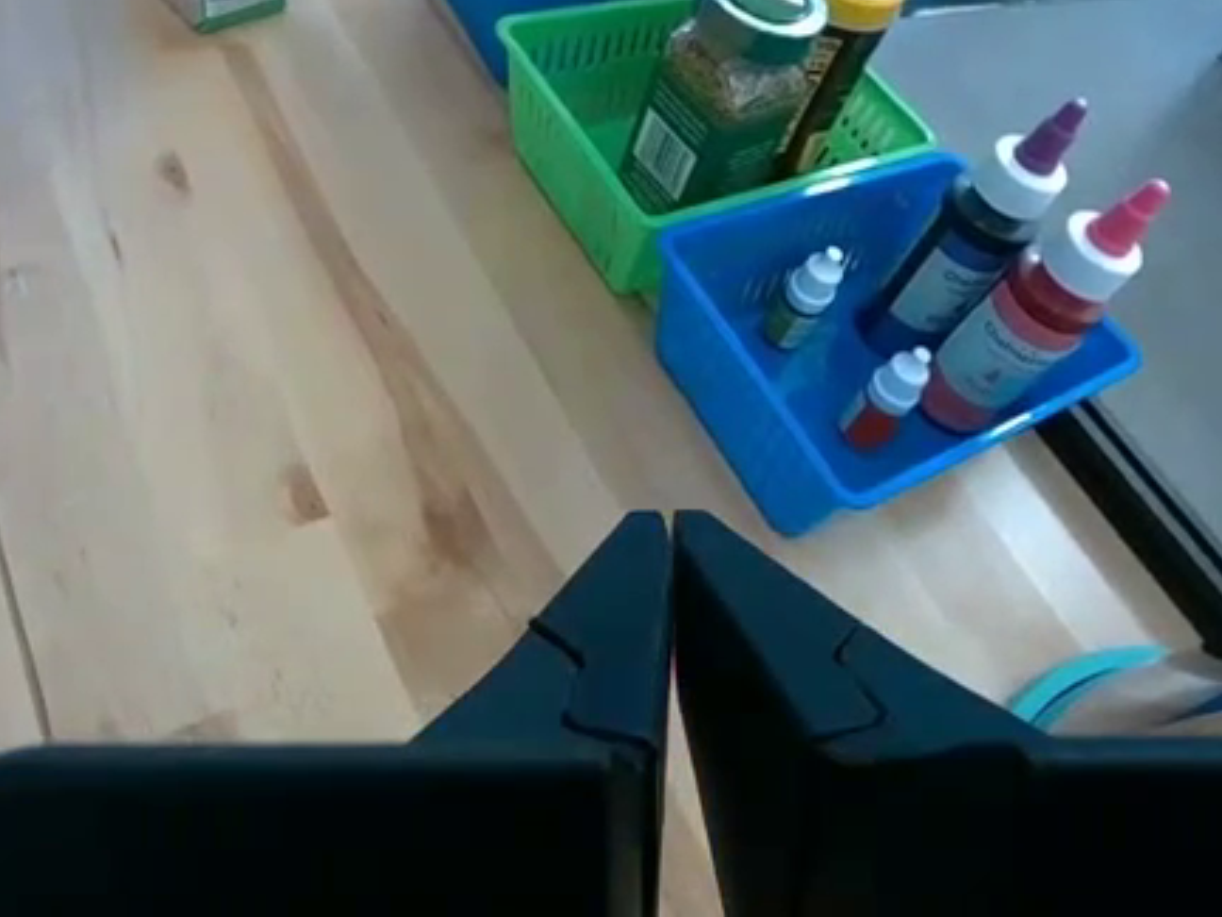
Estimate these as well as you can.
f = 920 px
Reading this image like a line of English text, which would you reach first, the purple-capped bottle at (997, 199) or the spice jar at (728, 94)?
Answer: The spice jar
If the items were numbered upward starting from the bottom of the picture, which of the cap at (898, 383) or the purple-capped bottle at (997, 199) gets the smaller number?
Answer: The cap
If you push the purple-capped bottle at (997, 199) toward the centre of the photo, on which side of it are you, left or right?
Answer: Right
